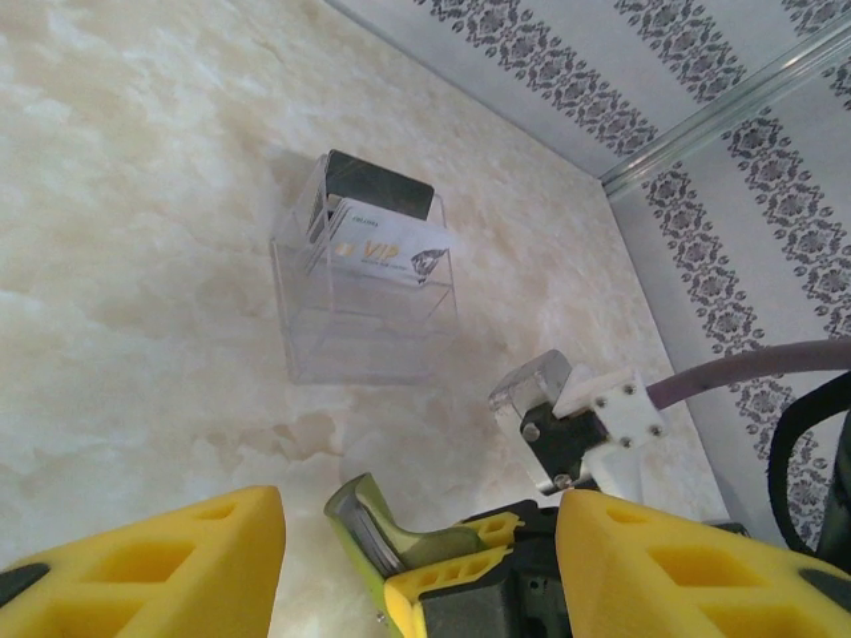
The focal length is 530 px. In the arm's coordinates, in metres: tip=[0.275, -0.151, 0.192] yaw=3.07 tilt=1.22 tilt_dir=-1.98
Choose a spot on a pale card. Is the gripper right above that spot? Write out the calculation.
Pale card: at (386, 249)
Going straight down, the gripper lands at: (109, 608)
Offset right in the picture ≈ 0.079 m
Offset up in the picture ≈ 0.203 m
Picture right, in the arm's axes = (cos(yaw), sin(yaw)) = (cos(3.07), sin(3.07)) = (-0.997, 0.072)
Picture up, in the arm's axes = (-sin(yaw), cos(yaw)) = (-0.072, -0.997)
Move = offset right × picture right + offset up × picture up = 0.079 × (-0.997, 0.072) + 0.203 × (-0.072, -0.997) = (-0.093, -0.197) m
New position = tip + move = (0.275, -0.151) + (-0.093, -0.197) = (0.182, -0.348) m
Distance to move = √((-0.093)² + (-0.197)²) = 0.218 m
Lined up (within 0.02 m)? 0.218 ≥ 0.02, so no
